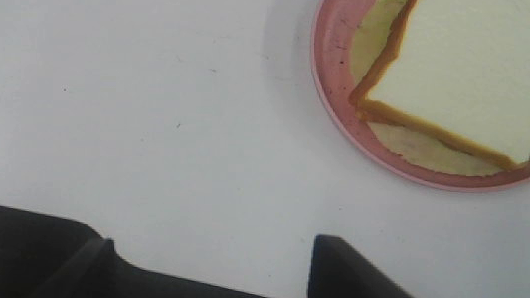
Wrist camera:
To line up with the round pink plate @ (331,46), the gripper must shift right.
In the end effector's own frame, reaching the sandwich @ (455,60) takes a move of 16.9 cm to the right, 0.6 cm up and 23.2 cm forward.
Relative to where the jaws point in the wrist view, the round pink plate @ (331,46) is 0.5 cm up.
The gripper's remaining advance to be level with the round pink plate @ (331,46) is 29.5 cm.
